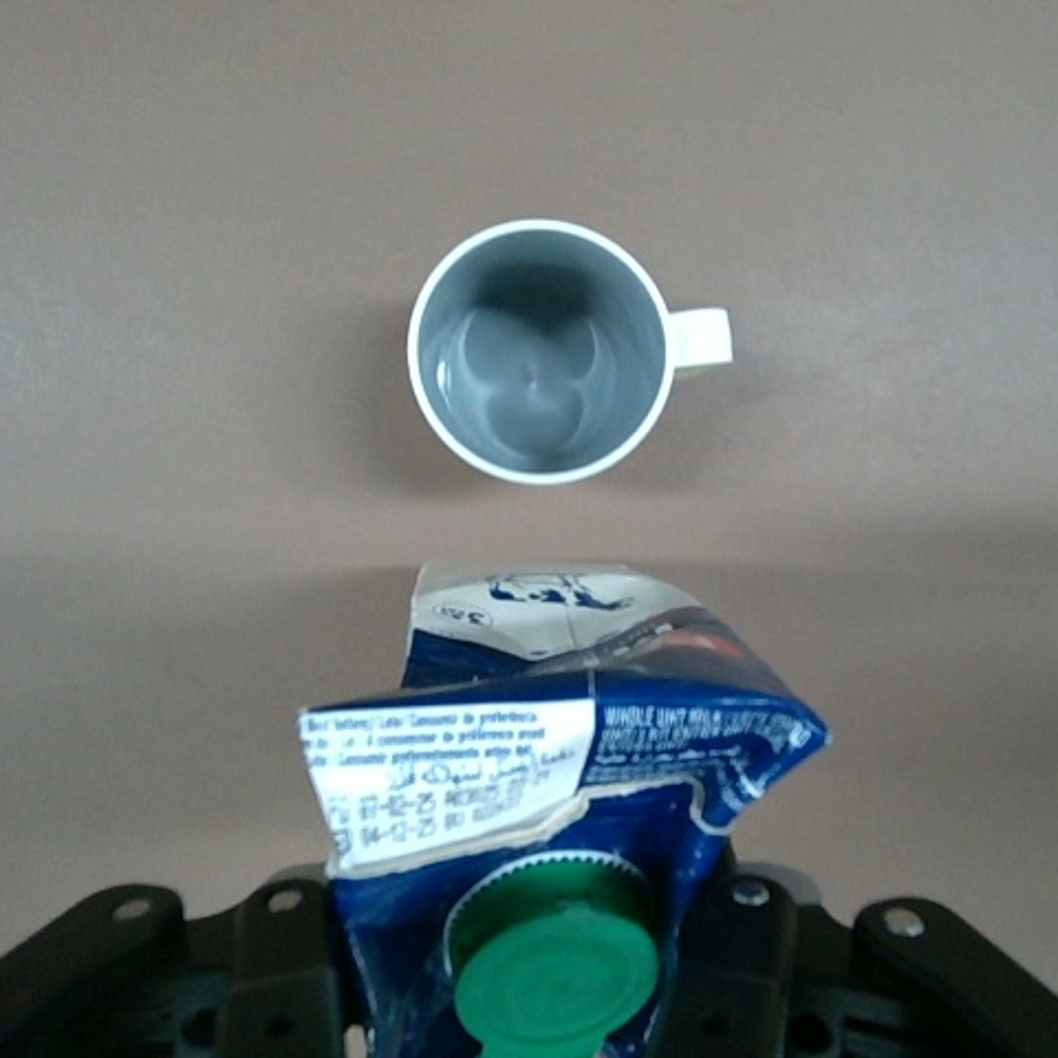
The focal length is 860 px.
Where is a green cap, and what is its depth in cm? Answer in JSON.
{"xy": [552, 948], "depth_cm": 11.2}
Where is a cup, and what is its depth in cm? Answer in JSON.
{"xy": [547, 347], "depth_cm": 35.2}
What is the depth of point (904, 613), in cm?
38.9
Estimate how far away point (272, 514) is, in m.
0.348
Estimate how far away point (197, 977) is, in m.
0.103
